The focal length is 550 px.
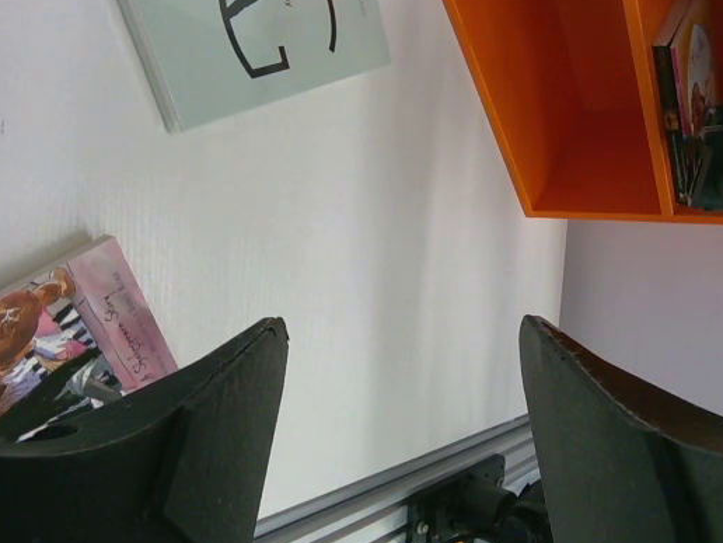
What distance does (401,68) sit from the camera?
20.50 inches

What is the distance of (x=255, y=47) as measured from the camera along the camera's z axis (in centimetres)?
38.2

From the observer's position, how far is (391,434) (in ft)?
1.852

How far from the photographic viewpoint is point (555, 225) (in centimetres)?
80.4

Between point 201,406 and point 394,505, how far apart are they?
1.762ft

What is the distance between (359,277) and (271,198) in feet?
0.399

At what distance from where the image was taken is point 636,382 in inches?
3.73

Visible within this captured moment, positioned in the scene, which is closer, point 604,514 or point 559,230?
point 604,514

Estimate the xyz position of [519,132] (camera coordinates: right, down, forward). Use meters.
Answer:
(0.199, -0.175, 0.674)

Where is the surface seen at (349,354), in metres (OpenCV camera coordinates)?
(-0.010, 0.076, 0.506)

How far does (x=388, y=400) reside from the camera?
555 millimetres

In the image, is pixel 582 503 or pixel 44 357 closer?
pixel 582 503

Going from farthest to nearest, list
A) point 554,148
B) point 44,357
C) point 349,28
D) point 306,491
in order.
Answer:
point 554,148
point 306,491
point 349,28
point 44,357

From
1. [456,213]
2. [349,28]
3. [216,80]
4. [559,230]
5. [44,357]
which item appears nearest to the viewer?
[44,357]

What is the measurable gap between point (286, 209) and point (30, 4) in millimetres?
205

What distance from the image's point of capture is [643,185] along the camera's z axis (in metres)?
0.649

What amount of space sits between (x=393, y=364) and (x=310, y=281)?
145 millimetres

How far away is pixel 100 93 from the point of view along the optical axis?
0.329 metres

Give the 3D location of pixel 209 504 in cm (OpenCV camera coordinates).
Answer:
(-2.6, 3.9, 9.5)

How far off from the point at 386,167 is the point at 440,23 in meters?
0.174

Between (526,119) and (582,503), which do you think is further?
(526,119)

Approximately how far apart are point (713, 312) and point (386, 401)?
0.507 meters

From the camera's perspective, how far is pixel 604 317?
83.4 centimetres
